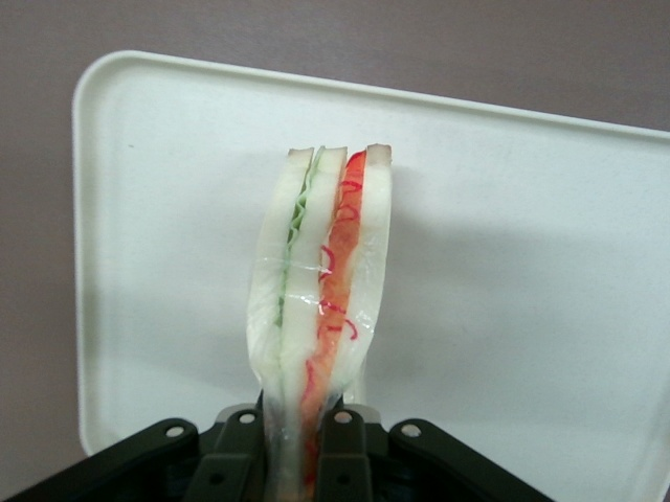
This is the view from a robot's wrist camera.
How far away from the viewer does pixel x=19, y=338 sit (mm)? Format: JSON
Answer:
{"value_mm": 263}
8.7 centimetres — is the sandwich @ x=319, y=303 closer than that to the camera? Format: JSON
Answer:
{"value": false}
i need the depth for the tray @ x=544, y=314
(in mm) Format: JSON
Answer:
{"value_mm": 242}
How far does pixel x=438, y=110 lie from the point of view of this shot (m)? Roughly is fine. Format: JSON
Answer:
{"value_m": 0.22}
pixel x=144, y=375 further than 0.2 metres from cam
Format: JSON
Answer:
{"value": true}
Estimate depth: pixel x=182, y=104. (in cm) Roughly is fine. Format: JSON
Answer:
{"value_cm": 22}
